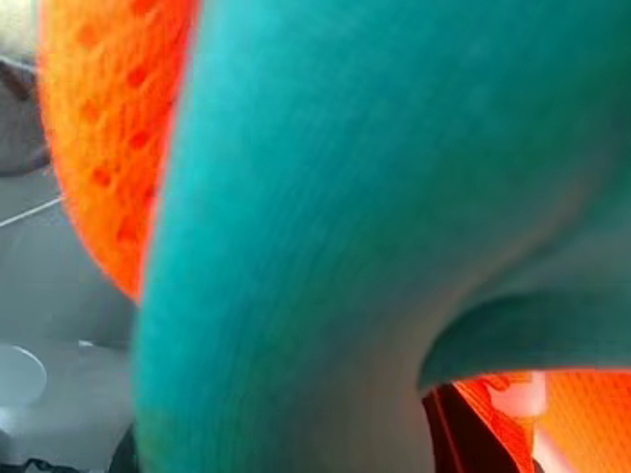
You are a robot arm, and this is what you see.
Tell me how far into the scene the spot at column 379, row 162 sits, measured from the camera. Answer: Around 49 mm
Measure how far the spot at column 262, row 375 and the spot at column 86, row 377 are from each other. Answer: Around 410 mm
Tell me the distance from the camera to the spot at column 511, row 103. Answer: Around 49 mm
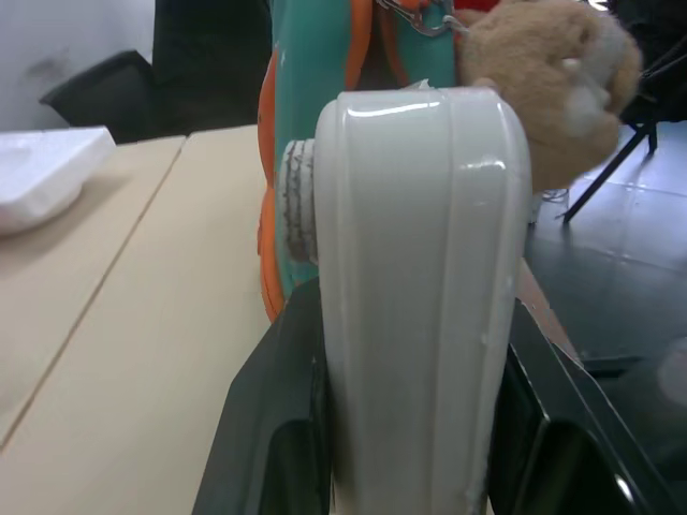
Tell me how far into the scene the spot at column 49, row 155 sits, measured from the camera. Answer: Around 462 mm
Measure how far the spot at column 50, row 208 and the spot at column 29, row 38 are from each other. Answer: Around 597 mm
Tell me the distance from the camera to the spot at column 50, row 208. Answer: Around 457 mm
